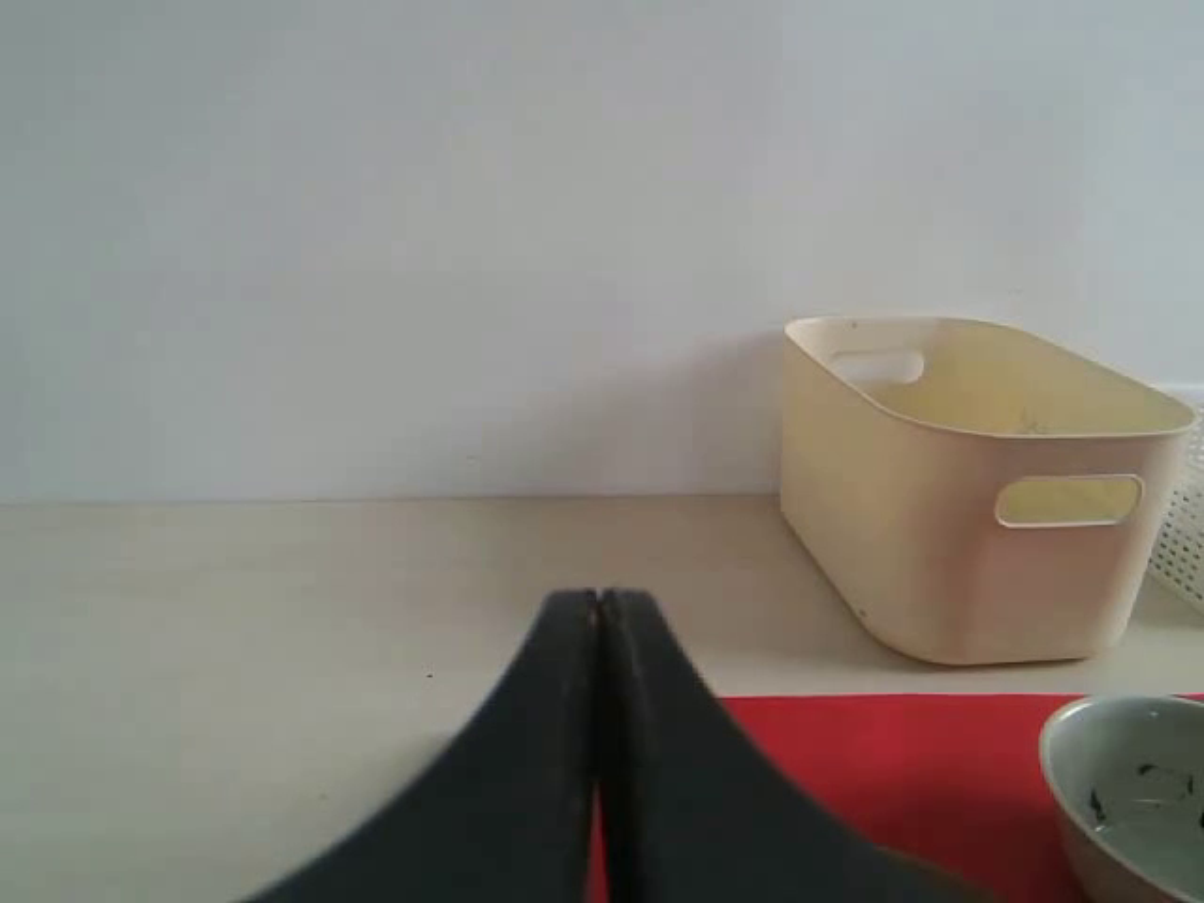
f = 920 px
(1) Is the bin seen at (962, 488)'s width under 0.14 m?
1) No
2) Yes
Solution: 1)
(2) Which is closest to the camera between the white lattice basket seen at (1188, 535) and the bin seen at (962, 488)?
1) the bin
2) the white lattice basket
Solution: 1)
